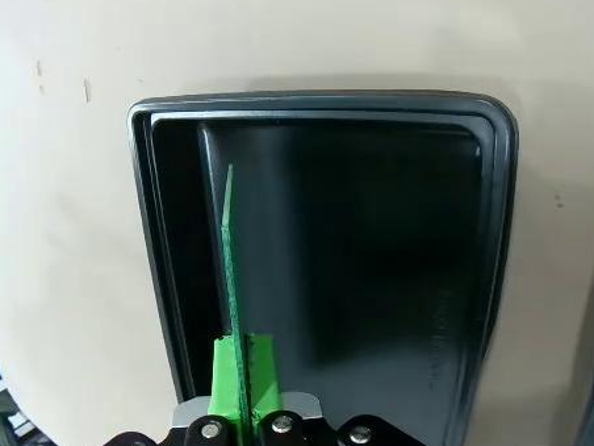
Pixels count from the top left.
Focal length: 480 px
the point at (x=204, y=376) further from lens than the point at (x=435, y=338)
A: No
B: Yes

B: Yes

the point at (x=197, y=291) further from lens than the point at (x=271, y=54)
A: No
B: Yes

B: Yes

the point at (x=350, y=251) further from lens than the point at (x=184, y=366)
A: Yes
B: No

B: No

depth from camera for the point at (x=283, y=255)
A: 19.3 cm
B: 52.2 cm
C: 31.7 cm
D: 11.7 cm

A: 19.3 cm

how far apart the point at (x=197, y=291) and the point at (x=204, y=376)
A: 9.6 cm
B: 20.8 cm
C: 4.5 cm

C: 4.5 cm

